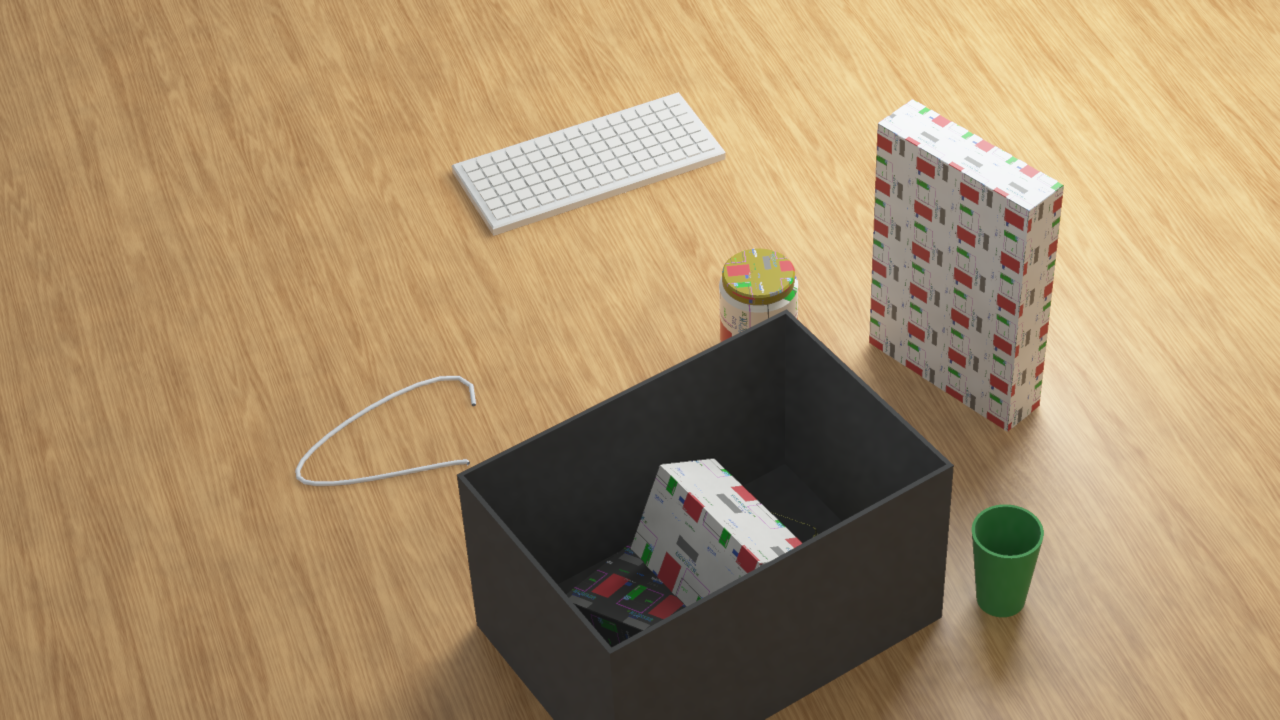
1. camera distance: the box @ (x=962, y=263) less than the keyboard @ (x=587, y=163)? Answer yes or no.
Yes.
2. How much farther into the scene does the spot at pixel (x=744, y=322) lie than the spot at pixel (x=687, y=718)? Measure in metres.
The gap is 0.4 m.
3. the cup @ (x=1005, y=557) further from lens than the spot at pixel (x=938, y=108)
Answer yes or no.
No.
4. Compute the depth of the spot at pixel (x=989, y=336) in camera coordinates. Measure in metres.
Maybe 2.5 m.
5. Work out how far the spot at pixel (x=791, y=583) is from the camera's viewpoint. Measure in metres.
Approximately 2.2 m.
